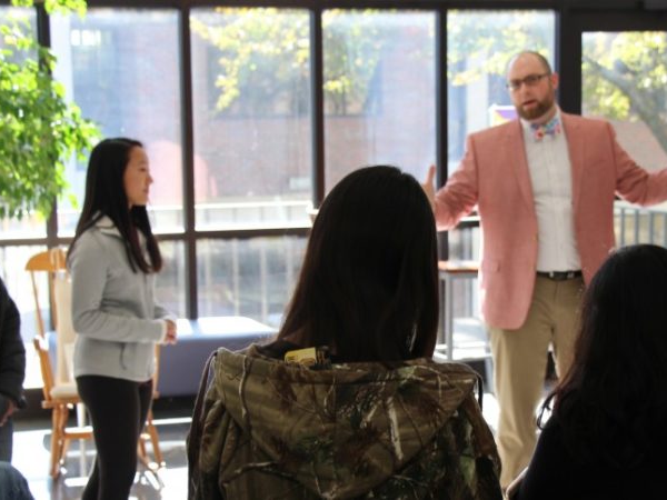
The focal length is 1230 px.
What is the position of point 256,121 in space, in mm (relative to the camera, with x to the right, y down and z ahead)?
(-430, -717, 6895)

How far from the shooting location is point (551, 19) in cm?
716

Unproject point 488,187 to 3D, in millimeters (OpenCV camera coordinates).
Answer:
(579, -235, 4564)

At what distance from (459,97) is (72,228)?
2.32 m

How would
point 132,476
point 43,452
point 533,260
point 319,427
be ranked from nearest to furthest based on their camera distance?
1. point 319,427
2. point 132,476
3. point 533,260
4. point 43,452

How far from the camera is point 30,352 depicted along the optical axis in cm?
672

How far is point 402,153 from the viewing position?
23.5ft

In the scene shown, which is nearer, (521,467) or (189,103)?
(521,467)

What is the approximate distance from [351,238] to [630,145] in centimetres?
512

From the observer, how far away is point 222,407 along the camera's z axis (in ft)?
6.24

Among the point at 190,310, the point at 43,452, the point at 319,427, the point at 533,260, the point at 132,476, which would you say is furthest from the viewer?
the point at 190,310

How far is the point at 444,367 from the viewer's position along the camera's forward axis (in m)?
1.88

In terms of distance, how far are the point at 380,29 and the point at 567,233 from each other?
2866 mm

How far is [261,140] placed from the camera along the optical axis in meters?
6.92

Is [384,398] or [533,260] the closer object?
[384,398]

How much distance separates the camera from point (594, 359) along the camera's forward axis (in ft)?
6.75

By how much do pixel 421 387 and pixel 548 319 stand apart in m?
2.69

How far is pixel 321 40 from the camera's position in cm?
686

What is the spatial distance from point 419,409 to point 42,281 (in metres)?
4.93

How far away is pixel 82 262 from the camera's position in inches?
145

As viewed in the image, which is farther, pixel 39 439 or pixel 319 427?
pixel 39 439

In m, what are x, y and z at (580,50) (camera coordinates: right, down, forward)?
(1.45, -1.17, 7.16)

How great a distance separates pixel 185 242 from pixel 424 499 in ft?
16.7
